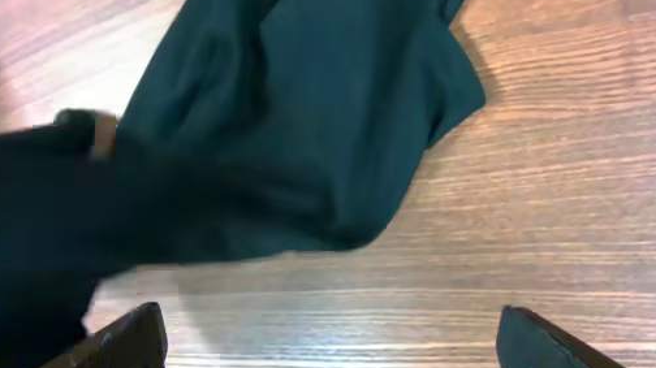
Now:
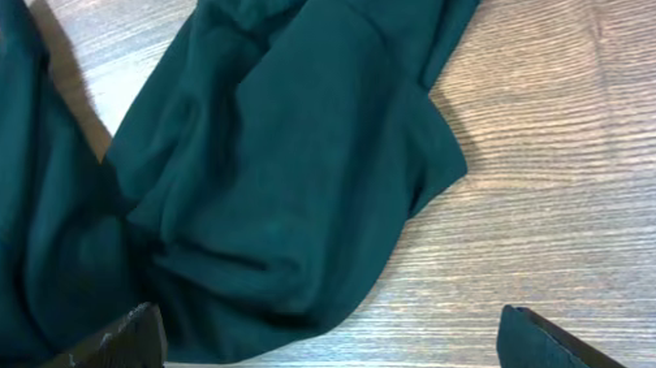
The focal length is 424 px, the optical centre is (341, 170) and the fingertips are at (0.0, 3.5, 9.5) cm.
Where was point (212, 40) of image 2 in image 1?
out of view
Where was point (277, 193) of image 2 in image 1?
[300, 128]
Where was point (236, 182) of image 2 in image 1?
[262, 121]
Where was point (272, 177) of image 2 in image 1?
[295, 113]
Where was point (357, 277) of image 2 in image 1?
[376, 208]
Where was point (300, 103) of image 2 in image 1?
[322, 39]
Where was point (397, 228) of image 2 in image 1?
[415, 159]
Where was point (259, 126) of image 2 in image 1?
[284, 63]
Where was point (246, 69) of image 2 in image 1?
[270, 6]
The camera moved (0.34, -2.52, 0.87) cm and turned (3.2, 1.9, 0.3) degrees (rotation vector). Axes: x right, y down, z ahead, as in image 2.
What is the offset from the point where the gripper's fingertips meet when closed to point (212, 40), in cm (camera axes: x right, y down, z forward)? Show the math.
Same point in image 1: out of view, so can't triangulate
Depth ≈ 27.7 cm
Right of the camera = (x - centre x) × depth / focal length = (212 - 341) × 27.7 / 424 = -8.4 cm
Down from the camera = (y - centre y) × depth / focal length = (40 - 170) × 27.7 / 424 = -8.5 cm
Offset = (right, down, depth) - fingertips = (-8.4, -8.5, 27.7) - (0.0, 3.5, 9.5) = (-8.4, -12.0, 18.2) cm
Between the fingers? no
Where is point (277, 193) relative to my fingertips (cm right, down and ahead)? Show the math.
Same point in image 1: (300, 128)
Lens distortion: small
Without the rotation = (300, 128) rotated by (-3.2, -1.9, -0.3) degrees = (286, 152)
Parallax in y = 152 - 193 = -41 px
Pixels from centre = 152 - 170 = -18 px
Depth = (focal length × move down - pixels from centre × move ahead) / parallax = (424 × (-2.52) - (-18) × 0.87) / (-41) = (-1068.48 - (-15.66)) / (-41) = -1052.82 / (-41) = 25.7 cm
Right of the camera = (x - centre x) × depth / focal length = (277 - 341) × 25.7 / 424 = -3.9 cm
Down from the camera = (y - centre y) × depth / focal length = (193 - 170) × 25.7 / 424 = 1.4 cm
Offset = (right, down, depth) - fingertips = (-3.9, 1.4, 25.7) - (0.0, 3.5, 9.5) = (-3.9, -2.1, 16.2) cm
Between the fingers? no
